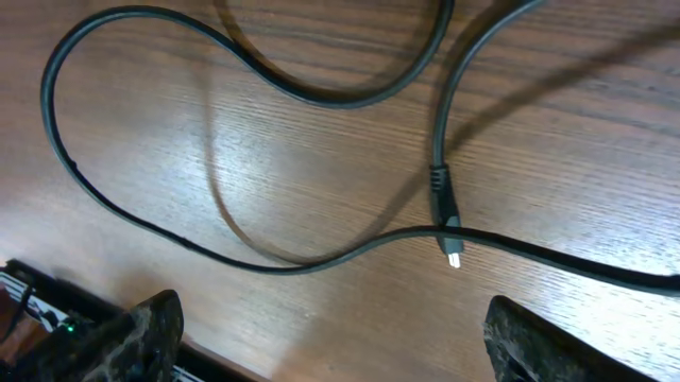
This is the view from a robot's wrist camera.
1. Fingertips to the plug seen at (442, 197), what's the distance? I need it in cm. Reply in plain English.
9.5 centimeters, roughly.
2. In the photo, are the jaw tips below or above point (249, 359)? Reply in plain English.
The jaw tips appear above point (249, 359) in the photo.
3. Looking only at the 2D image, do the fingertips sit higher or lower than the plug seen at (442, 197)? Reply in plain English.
In the 2D image, the fingertips appear lower than the plug seen at (442, 197).
